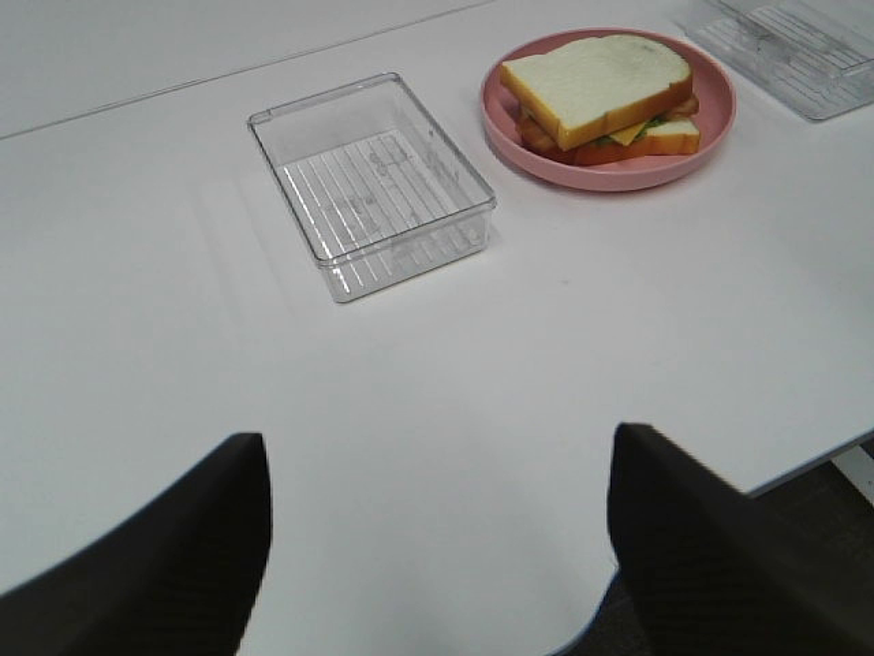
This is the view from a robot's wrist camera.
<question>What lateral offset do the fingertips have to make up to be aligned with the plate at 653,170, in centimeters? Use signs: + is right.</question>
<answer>17.0</answer>
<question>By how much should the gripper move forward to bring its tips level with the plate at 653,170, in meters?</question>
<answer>0.404</answer>
